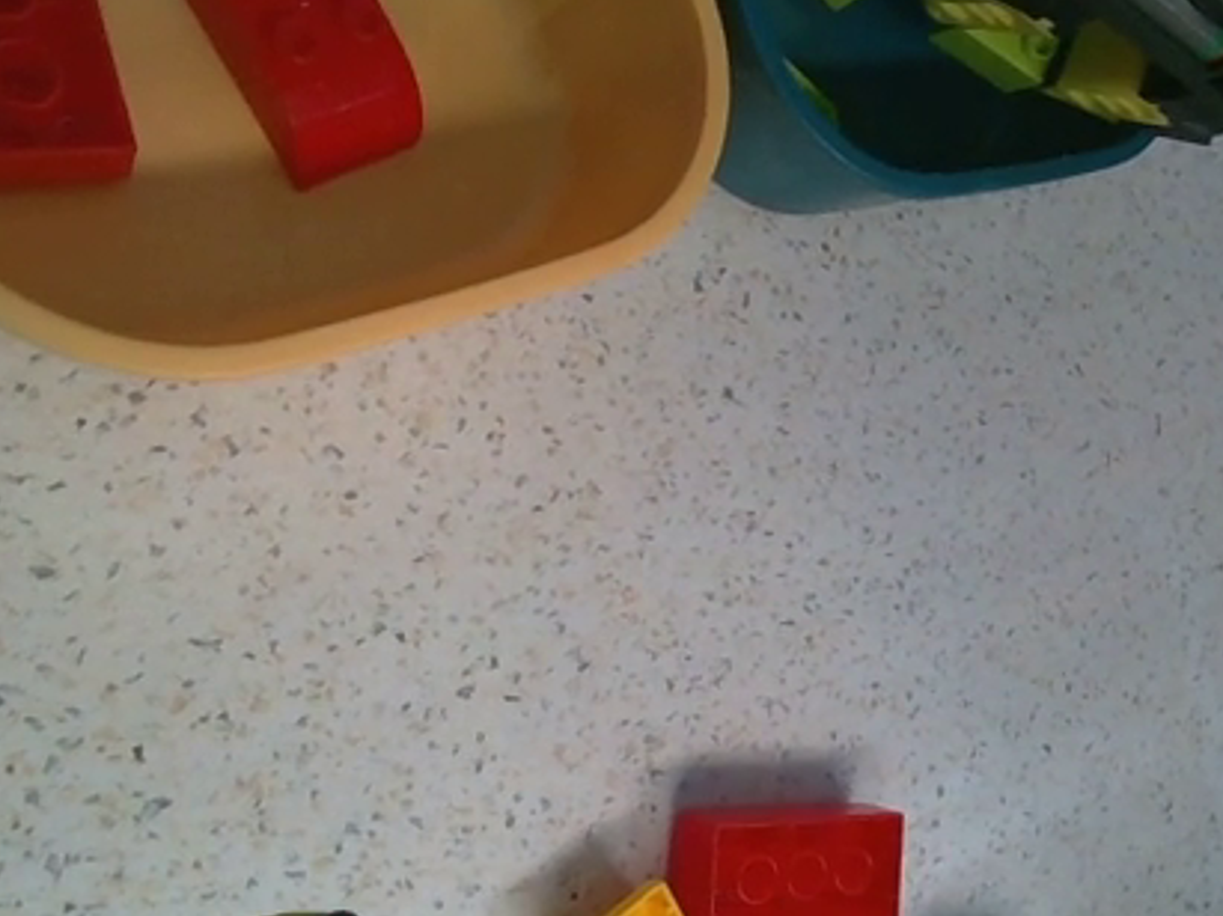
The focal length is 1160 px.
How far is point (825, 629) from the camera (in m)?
0.346
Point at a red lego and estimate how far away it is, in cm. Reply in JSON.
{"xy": [287, 4], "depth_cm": 24.2}
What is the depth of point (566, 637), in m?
0.299
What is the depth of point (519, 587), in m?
0.292
